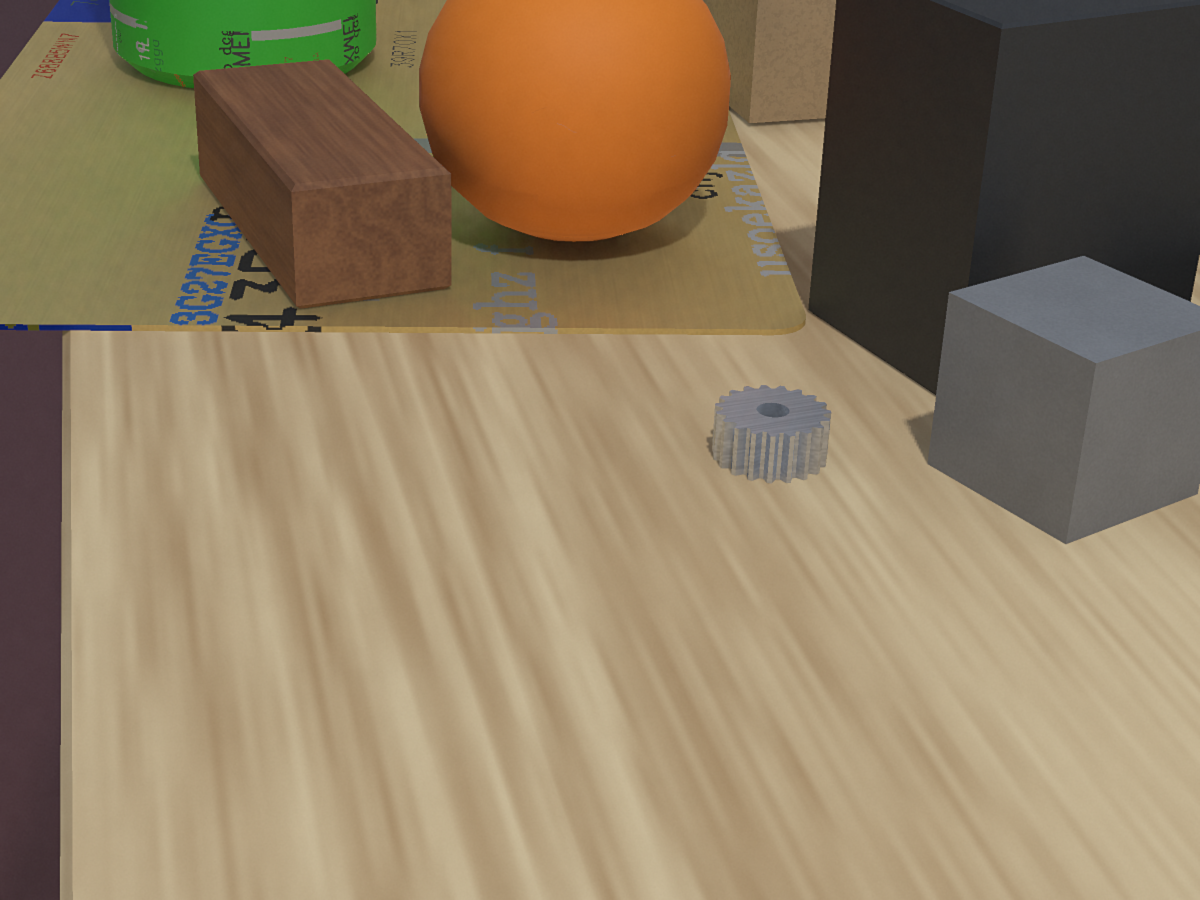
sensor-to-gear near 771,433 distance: 40 centimetres.
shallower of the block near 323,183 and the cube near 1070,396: The cube.
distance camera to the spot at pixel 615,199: 48 centimetres.
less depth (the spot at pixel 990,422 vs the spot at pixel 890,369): The spot at pixel 990,422.
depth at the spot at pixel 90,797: 30 centimetres.
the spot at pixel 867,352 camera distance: 46 centimetres.
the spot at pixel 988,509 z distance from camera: 39 centimetres.
